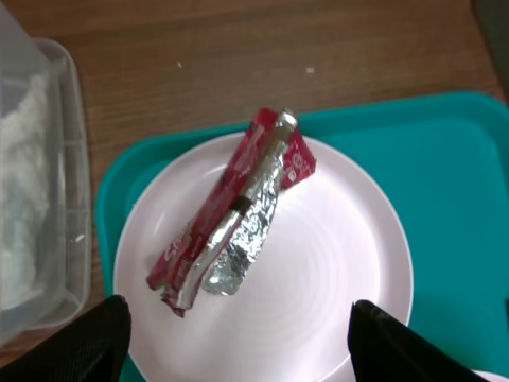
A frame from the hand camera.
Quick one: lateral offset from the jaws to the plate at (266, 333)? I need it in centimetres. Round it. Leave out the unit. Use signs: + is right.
+2
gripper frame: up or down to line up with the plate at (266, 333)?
down
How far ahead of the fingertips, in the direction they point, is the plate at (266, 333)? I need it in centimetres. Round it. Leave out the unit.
9
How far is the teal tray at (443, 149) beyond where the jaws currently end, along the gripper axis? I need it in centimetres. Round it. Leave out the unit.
17
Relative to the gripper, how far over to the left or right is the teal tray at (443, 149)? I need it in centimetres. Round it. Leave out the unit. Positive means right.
+15
